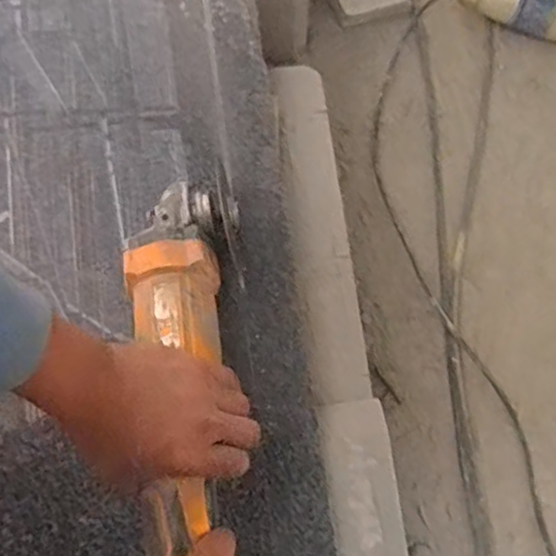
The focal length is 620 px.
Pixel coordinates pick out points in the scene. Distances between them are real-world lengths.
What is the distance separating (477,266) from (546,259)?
3.41 inches

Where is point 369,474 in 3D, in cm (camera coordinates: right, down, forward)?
(8.0, 17.2, 53.6)

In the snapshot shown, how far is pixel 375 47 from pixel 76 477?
2.100 feet

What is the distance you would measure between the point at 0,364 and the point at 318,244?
35.0 centimetres

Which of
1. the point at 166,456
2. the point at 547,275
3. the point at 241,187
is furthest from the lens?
the point at 547,275

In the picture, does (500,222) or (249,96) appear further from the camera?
(500,222)

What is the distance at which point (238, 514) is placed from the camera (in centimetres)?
51.3

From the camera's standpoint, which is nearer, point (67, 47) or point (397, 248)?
point (67, 47)

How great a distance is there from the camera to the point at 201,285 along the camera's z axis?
1.589 ft

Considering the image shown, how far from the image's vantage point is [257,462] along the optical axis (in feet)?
1.716

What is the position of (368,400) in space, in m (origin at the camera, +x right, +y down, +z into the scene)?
(0.083, 0.113, 0.565)

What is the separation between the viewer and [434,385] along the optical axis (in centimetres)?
72.2

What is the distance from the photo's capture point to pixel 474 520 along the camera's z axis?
27.01 inches

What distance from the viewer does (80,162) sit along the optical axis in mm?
601

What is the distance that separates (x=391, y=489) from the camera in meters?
0.534

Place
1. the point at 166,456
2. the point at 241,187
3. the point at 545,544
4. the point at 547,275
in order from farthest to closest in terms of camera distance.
the point at 547,275
the point at 545,544
the point at 241,187
the point at 166,456

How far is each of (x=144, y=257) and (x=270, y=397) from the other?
16.2cm

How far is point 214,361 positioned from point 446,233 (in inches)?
16.37

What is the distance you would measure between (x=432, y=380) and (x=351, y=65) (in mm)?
422

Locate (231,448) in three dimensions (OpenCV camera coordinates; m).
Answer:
(-0.032, 0.116, 0.418)

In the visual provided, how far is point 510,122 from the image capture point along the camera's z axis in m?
0.807

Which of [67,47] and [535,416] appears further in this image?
[535,416]

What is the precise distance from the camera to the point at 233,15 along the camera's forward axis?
0.636 metres
